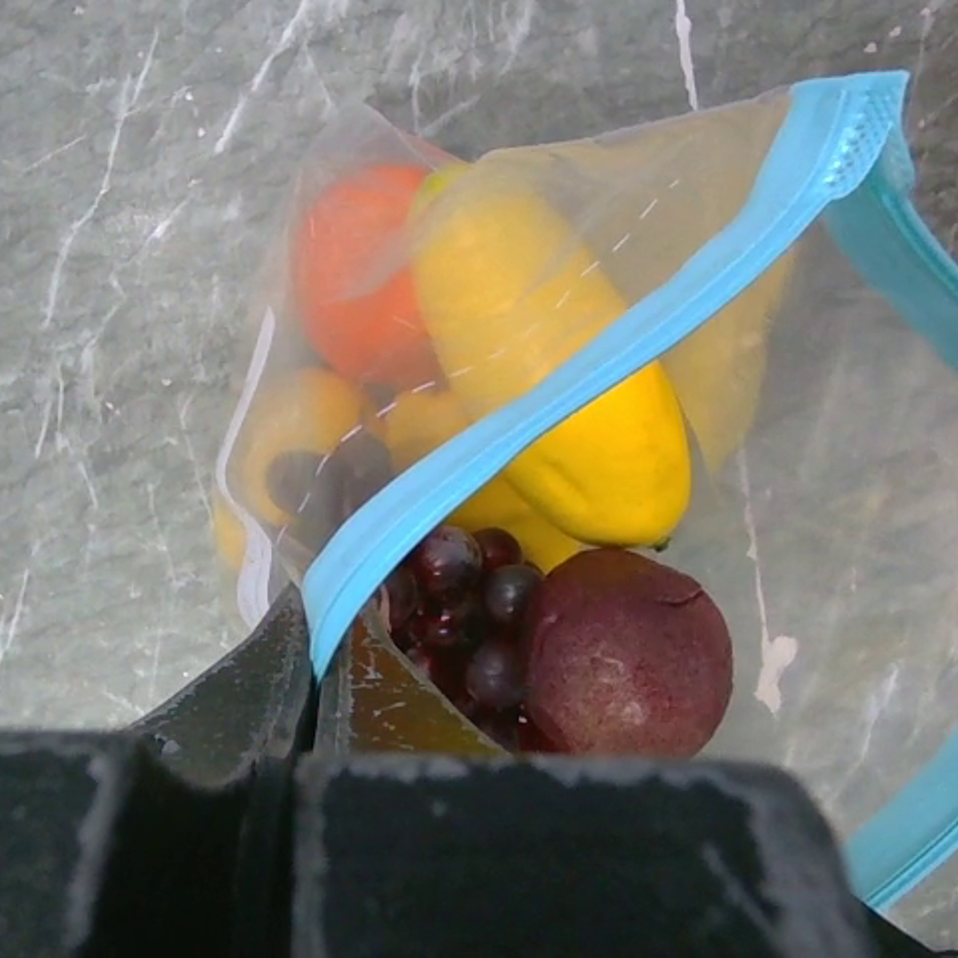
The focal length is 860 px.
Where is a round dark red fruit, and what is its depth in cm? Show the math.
Position in the image: (625, 655)
Endpoints: (523, 649), (731, 656)
Size in the image = √((731 - 523)² + (656 - 649)²) = 208 px
Physical size ≈ 5.1 cm
Depth = focal length · physical size / size in the image = 860 · 5.1 / 208 = 21.1 cm
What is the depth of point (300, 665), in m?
0.098
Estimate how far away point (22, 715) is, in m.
0.375
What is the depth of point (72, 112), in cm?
36.3
